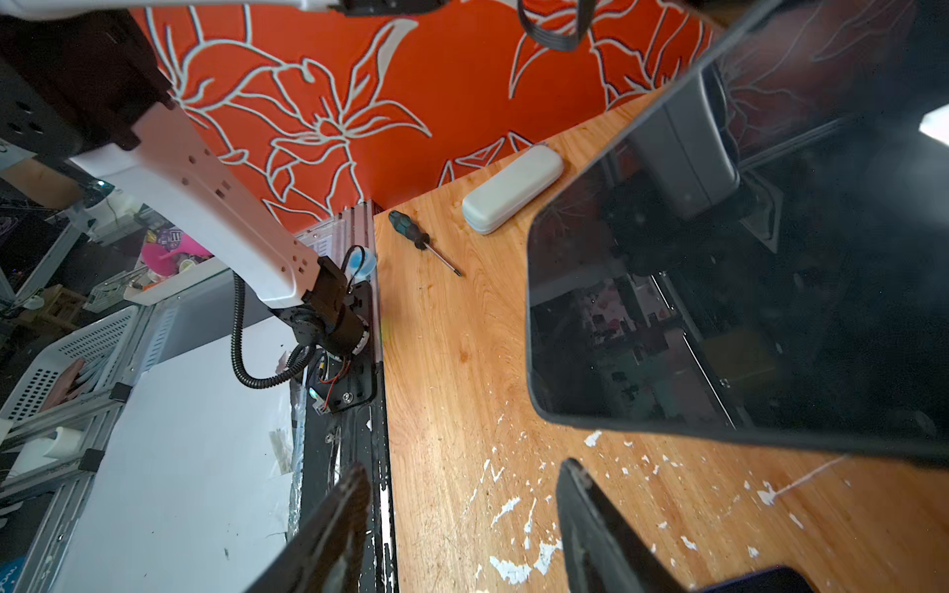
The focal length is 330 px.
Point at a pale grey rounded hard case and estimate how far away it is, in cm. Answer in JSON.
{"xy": [513, 195], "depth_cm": 52.4}
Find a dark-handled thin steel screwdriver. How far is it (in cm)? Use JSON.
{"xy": [424, 241], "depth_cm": 56.7}
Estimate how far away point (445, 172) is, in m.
0.706
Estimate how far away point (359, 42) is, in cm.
51.3
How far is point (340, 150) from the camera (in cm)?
62.6
